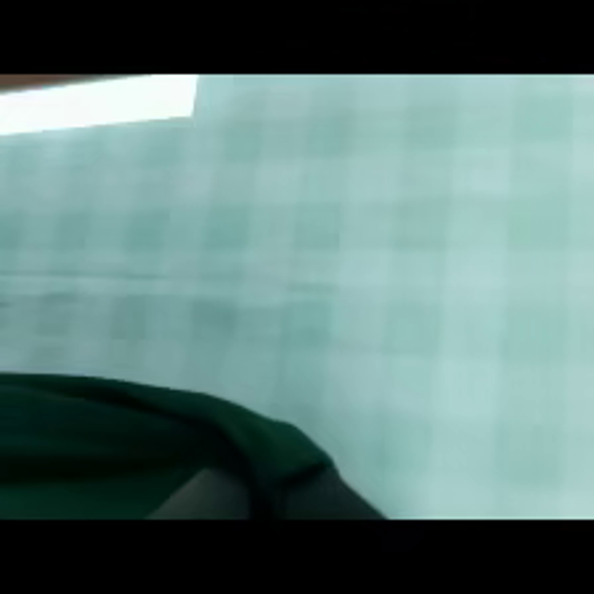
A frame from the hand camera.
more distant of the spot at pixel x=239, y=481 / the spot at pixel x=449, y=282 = spot at pixel x=449, y=282
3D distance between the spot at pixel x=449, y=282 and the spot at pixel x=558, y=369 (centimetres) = 10
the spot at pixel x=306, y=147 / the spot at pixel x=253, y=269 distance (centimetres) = 12
